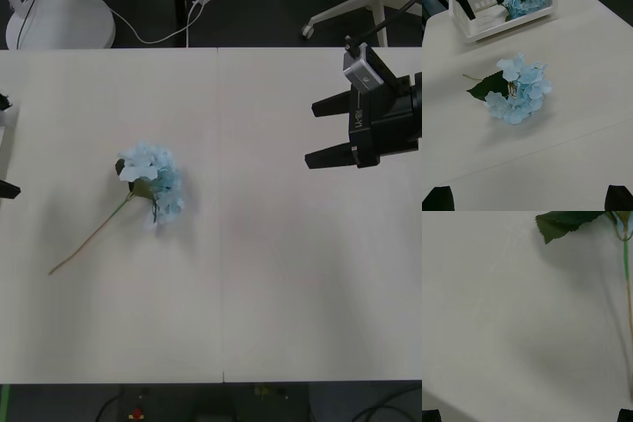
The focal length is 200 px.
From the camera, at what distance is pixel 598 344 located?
25.2 centimetres

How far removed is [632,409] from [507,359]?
177mm

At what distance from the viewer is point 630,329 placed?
256 millimetres

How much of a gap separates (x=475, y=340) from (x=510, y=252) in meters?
0.12

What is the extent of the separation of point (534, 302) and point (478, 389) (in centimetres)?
12.8

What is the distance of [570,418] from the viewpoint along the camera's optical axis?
0.24 meters

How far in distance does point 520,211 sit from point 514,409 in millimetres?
252

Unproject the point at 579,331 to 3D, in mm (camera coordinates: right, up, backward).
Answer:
(67, -20, -252)

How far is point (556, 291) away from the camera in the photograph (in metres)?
0.25

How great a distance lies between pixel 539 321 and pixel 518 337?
0.03 m

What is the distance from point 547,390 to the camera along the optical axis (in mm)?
245

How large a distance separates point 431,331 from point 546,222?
0.19 metres

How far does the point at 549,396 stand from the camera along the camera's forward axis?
245mm

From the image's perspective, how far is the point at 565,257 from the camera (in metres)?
0.26

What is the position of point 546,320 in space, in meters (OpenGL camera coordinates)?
(0.024, -0.005, -0.249)

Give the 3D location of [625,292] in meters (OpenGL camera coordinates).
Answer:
(0.131, 0.032, -0.259)

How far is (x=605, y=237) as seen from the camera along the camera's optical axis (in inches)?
10.24

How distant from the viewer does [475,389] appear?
239 mm
